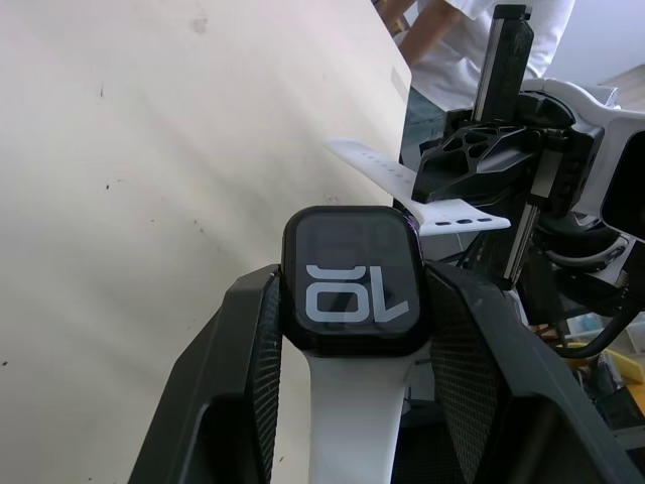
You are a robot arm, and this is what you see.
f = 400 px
Let me know the depth of the spot at (614, 259). Report lengths in mm. A rough figure will do. 300
the spot at (589, 251) further than 200 millimetres from cam Yes.
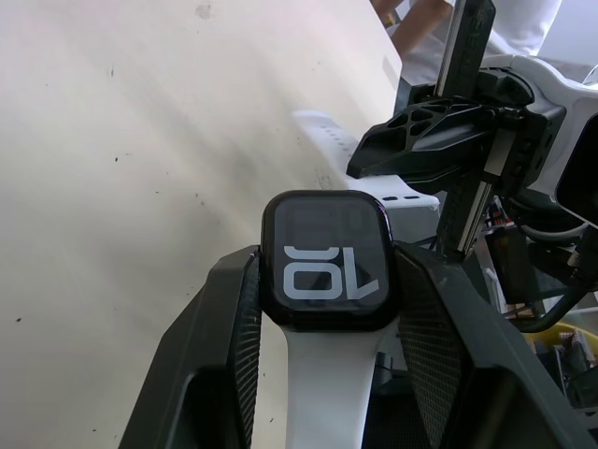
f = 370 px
Let me know the depth of the spot at (368, 378). Report lengths in mm. A rough figure will do. 91
the spot at (456, 323) further than 50 millimetres from cam Yes.
